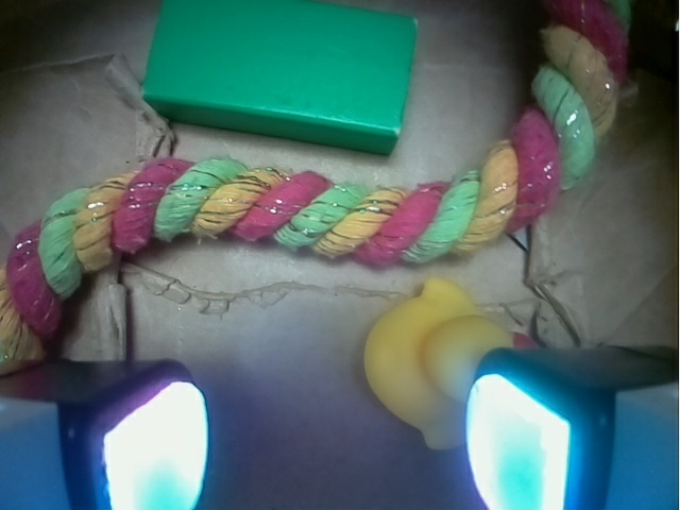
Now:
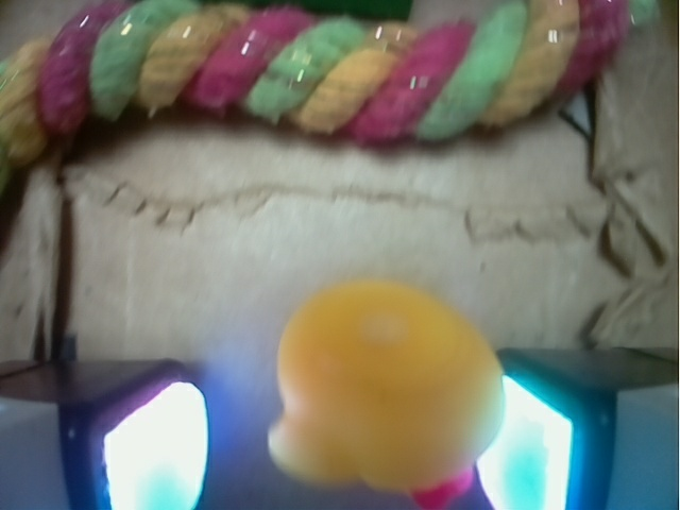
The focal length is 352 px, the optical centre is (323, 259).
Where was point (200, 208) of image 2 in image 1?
[234, 300]
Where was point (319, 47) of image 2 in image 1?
[330, 210]
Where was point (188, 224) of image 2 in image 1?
[226, 314]
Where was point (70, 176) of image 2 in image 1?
[128, 272]
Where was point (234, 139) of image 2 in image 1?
[259, 248]
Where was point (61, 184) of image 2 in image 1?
[121, 277]
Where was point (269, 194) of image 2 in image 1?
[286, 291]
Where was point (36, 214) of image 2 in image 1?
[107, 308]
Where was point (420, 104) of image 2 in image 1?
[400, 248]
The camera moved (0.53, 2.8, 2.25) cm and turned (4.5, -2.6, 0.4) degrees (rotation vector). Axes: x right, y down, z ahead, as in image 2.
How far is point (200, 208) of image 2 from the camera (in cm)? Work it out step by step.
In image 1: (234, 300)
Lens distortion: small
With the camera's turn undone = (234, 300) rotated by (-4.5, 2.6, -0.4) degrees = (250, 328)
Disparity in y = 328 - 208 = 120 px
Pixels from centre = 328 - 259 = 69 px
Depth = (focal length · move down - pixels from centre · move ahead) / disparity = (352 · 2.8 - 69 · 2.25) / 120 = (985.6 - 155.25) / 120 = 830.35 / 120 = 6.9 cm
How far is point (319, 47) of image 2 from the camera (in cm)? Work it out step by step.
In image 1: (330, 210)
Lens distortion: small
With the camera's turn undone = (330, 210) rotated by (-4.5, 2.6, -0.4) degrees = (346, 238)
Disparity in y = 238 - 47 = 191 px
Pixels from centre = 238 - 259 = -21 px
Depth = (focal length · move down - pixels from centre · move ahead) / disparity = (352 · 2.8 - (-21) · 2.25) / 191 = (985.6 - (-47.25)) / 191 = 1032.85 / 191 = 5.4 cm
